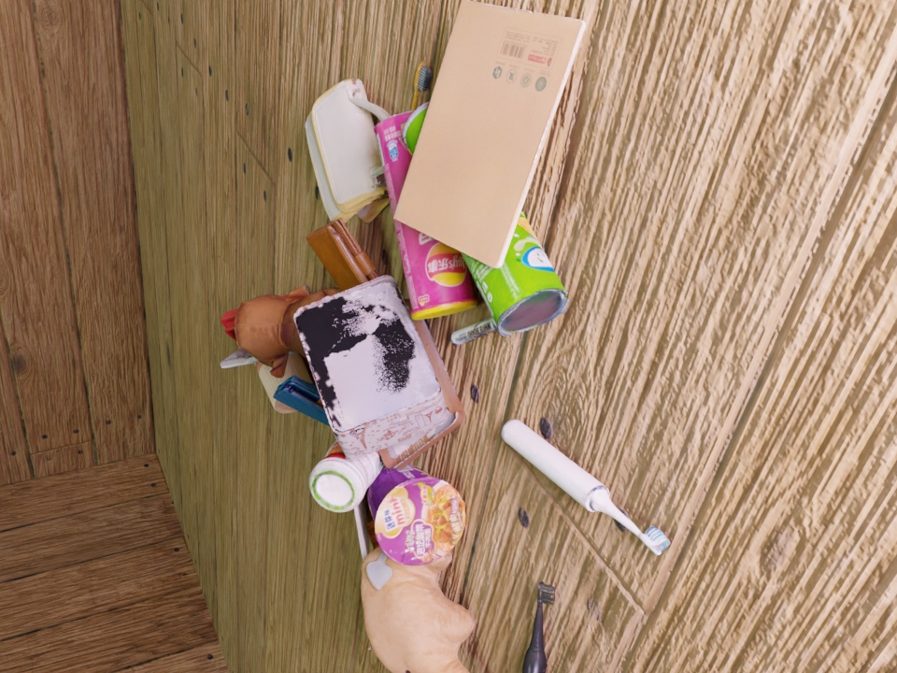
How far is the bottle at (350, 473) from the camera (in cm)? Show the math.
Edges: (373, 453), (336, 513)
True size parallel to the image plane ≈ 8.9 cm
Size in the image = √((373 − 336)² + (513 − 453)²) = 70 px
Focal length ≈ 860 px
Depth = focal length × true size / size in the image = 860 × 8.9 / 70 = 109.3 cm
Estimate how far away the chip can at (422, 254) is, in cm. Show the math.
Edges: (396, 113), (446, 315)
True size parallel to the image plane ≈ 22.0 cm
Size in the image = √((446 − 396)² + (315 − 113)²) = 208 px
Depth = focal length × true size / size in the image = 860 × 22.0 / 208 = 91.0 cm
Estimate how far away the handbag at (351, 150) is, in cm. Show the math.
Edges: (352, 79), (344, 222)
True size parallel to the image plane ≈ 17.9 cm
Size in the image = √((352 − 344)² + (222 − 79)²) = 143 px
Depth = focal length × true size / size in the image = 860 × 17.9 / 143 = 107.7 cm
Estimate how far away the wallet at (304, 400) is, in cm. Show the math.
Edges: (273, 394), (328, 420)
True size parallel to the image plane ≈ 9.2 cm
Size in the image = √((328 − 273)² + (420 − 394)²) = 61 px
Depth = focal length × true size / size in the image = 860 × 9.2 / 61 = 129.7 cm
